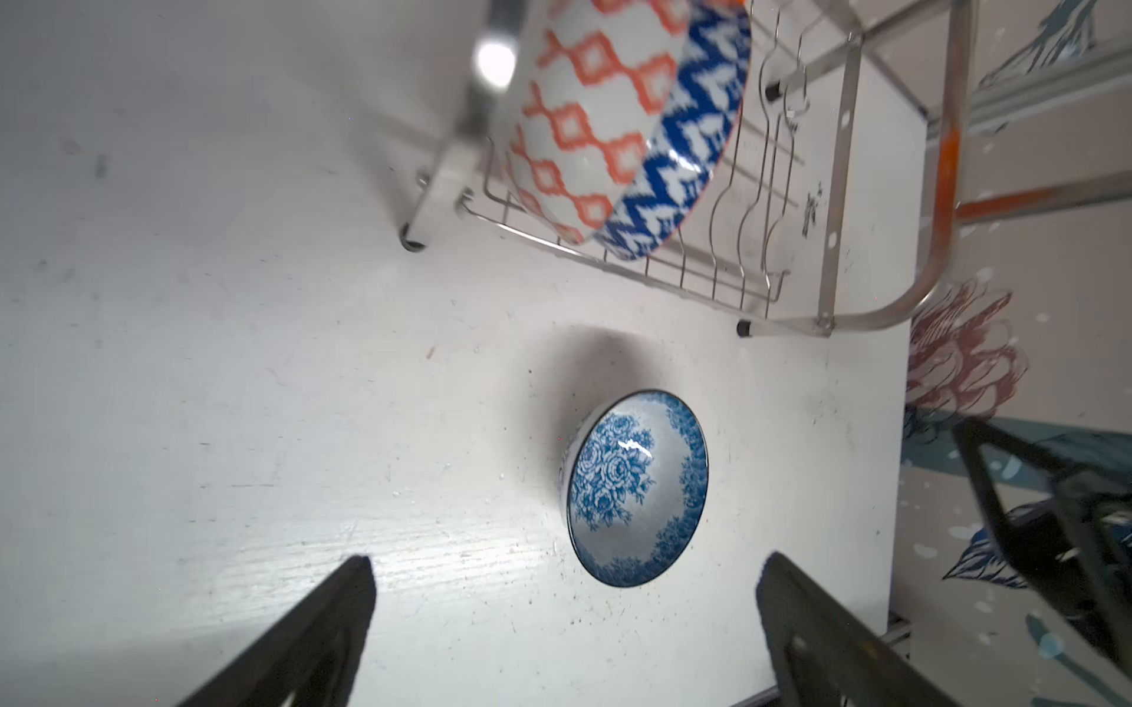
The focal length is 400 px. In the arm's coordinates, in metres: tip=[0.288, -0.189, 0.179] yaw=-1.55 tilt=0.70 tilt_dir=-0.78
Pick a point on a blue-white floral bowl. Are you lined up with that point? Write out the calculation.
Blue-white floral bowl: at (634, 462)
Going straight down, the gripper lands at: (414, 436)
Gap right in the picture ≈ 0.158 m
Gap up in the picture ≈ -0.035 m
Picture right, in the arm's axes = (cos(yaw), sin(yaw)) = (cos(-1.55), sin(-1.55)) = (0.021, -1.000)
Picture up, in the arm's axes = (-sin(yaw), cos(yaw)) = (1.000, 0.021)
Move = gap right · picture right + gap up · picture up = 0.158 · (0.021, -1.000) + (-0.035) · (1.000, 0.021) = (-0.032, -0.159) m
New position = tip + move = (0.288, -0.189) + (-0.032, -0.159) = (0.256, -0.348) m
Length of the move = √((-0.032)² + (-0.159)²) = 0.162 m
Lined up (within 0.02 m)? 0.162 ≥ 0.02, so no
